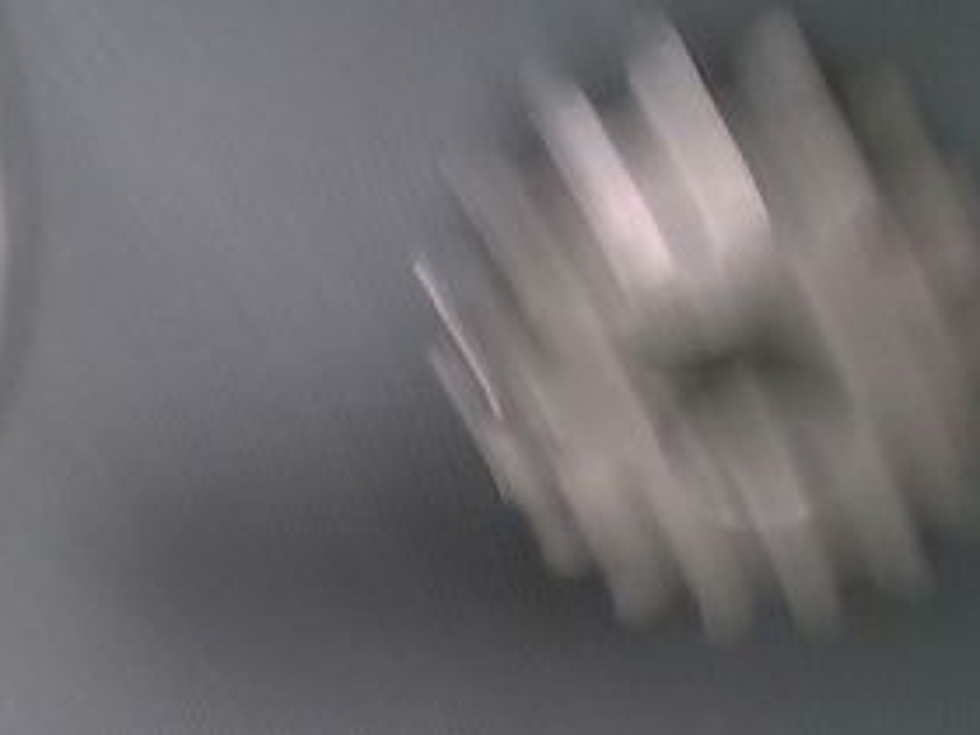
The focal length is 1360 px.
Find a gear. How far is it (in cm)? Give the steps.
Location: (736, 351)
Endpoints: (485, 457), (976, 211)
Apparent span = √((976 - 485)² + (457 - 211)²) = 549 px
True span ≈ 4.9 cm
Distance = focal length × true span / apparent span = 1360 × 4.9 / 549 = 12.1 cm
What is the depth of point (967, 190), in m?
0.112
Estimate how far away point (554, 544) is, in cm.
13.7
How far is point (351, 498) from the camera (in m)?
0.139
